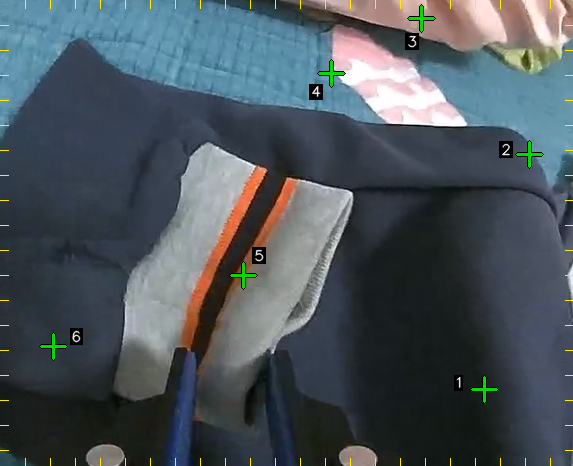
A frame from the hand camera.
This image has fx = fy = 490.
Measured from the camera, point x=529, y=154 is 6.1 inches away.
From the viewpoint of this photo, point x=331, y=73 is 9.3 inches away.
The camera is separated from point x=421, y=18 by 9.0 inches.
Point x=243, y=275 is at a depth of 6.0 inches.
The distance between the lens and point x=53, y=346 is 4.6 inches.
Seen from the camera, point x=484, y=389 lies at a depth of 5.0 inches.
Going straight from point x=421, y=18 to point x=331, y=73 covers 2.3 inches.
